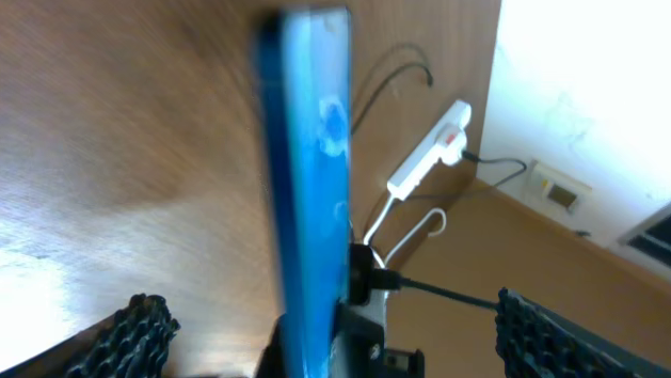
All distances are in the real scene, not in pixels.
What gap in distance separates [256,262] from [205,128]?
0.209m

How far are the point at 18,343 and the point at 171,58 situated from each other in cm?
24.7

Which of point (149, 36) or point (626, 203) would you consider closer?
point (149, 36)

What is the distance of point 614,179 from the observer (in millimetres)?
656

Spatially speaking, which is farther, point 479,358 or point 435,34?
point 479,358

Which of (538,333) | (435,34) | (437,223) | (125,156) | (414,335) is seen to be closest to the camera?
(538,333)

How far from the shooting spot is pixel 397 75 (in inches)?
16.88

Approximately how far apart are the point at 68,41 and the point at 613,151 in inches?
30.31

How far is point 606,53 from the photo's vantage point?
1.617ft

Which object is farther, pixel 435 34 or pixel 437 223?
pixel 437 223

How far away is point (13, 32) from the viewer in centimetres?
17.1

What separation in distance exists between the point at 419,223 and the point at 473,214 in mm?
222

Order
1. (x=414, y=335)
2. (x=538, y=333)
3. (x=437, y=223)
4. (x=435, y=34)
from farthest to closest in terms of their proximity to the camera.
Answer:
(x=437, y=223), (x=414, y=335), (x=435, y=34), (x=538, y=333)

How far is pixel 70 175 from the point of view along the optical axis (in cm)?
22.5

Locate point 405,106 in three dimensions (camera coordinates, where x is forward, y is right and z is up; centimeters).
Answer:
(48.5, 9.9, 11.6)

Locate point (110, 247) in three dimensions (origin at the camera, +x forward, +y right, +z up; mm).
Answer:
(275, -180, -46)

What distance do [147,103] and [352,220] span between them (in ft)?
1.243

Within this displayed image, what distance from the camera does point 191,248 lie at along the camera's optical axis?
33.9 cm

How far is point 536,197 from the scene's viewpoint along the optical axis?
0.880 metres

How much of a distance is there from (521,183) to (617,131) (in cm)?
31.9

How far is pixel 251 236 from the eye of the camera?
1.302ft

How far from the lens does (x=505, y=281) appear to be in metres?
0.860

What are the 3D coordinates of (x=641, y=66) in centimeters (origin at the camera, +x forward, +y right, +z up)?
(47.3, 42.3, 16.9)
